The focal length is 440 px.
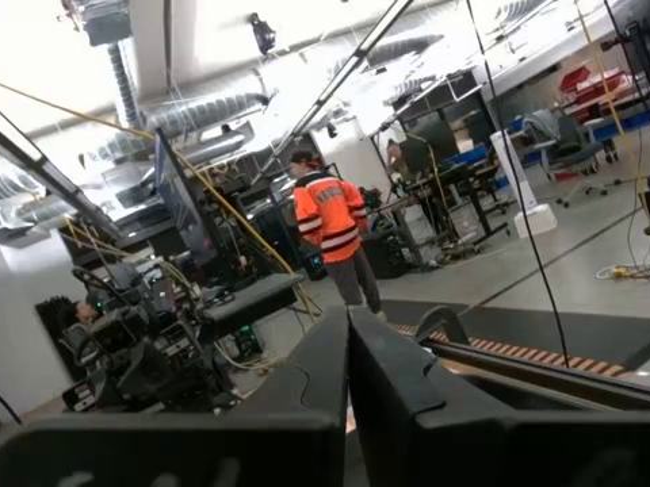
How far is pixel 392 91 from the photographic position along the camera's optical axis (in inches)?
201.56

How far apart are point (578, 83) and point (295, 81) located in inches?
114.53

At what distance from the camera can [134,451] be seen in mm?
33

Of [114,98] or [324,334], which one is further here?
[114,98]

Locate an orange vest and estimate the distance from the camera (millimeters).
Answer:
(328, 222), 3443 millimeters

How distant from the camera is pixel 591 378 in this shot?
457 mm

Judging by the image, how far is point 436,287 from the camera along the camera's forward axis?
3976 millimetres

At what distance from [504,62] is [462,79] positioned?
472 mm

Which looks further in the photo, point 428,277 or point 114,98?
point 428,277

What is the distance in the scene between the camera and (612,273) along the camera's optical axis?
2.69 meters

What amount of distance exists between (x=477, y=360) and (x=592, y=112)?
489.4 centimetres

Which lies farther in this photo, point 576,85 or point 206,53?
point 576,85

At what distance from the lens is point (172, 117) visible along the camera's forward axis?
4093mm

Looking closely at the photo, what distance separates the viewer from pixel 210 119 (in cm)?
435.5

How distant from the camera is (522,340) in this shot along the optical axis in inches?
95.02

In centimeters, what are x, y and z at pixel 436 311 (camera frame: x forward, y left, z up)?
(75.1, -18.9, -11.6)

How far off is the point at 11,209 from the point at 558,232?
5081 mm

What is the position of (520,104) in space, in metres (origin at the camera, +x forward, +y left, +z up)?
(4.846, -2.134, 1.517)
